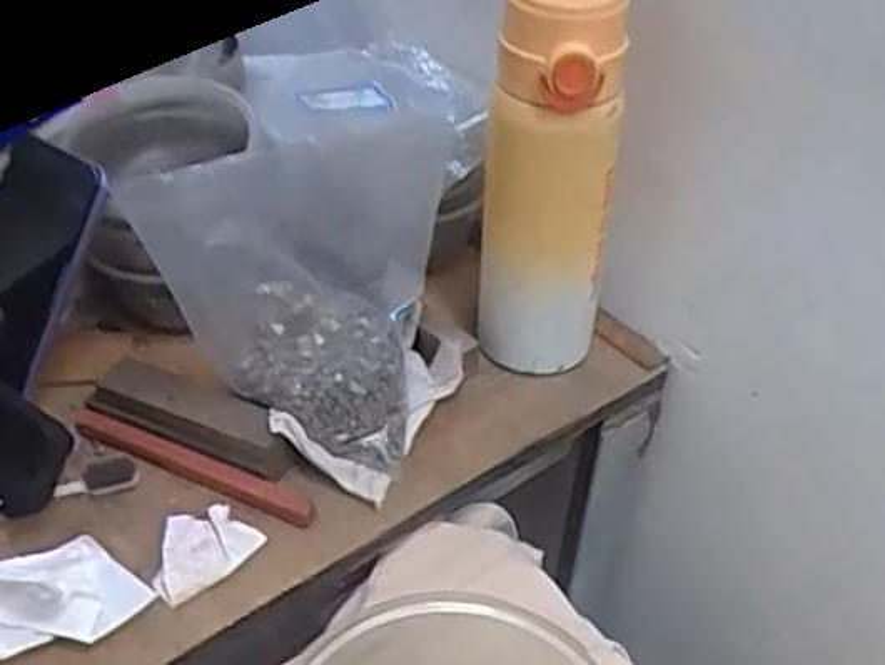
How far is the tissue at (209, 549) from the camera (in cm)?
45.6
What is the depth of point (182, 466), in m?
0.484
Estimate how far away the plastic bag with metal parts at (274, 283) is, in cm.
50.7
